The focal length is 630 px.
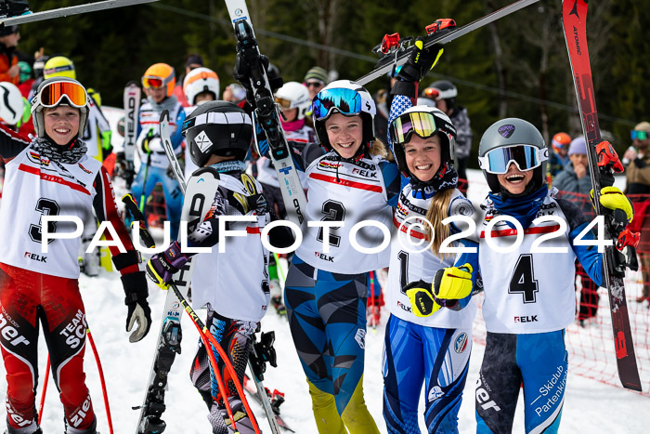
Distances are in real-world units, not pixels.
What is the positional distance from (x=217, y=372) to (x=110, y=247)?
3.39ft

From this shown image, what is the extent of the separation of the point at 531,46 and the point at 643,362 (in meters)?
24.3

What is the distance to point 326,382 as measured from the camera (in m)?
3.60

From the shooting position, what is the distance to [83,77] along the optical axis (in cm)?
2283

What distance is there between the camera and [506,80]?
26.3m

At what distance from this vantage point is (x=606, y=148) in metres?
3.17

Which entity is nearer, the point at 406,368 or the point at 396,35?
the point at 406,368

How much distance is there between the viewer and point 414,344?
10.6 feet

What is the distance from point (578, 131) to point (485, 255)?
70.0ft

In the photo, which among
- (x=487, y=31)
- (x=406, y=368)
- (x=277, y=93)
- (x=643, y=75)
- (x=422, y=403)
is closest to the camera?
(x=406, y=368)

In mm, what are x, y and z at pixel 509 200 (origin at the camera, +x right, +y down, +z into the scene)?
(924, -84, 3137)

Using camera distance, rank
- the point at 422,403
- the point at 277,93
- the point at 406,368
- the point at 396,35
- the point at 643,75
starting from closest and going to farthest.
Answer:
the point at 406,368, the point at 396,35, the point at 422,403, the point at 277,93, the point at 643,75

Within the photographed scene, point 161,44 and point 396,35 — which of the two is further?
point 161,44

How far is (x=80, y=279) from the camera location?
6.94 meters

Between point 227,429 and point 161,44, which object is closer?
point 227,429

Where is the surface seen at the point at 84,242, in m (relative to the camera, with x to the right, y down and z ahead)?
(-2.76, 0.29, 7.17)

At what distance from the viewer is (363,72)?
23.7m

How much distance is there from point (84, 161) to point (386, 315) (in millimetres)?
4269

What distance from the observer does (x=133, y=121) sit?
7383 millimetres

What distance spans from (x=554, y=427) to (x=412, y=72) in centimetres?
215

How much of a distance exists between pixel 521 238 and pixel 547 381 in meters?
0.70

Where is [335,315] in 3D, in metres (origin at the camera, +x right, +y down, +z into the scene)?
(0.06, 0.55, 3.52)

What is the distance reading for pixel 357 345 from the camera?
11.5ft
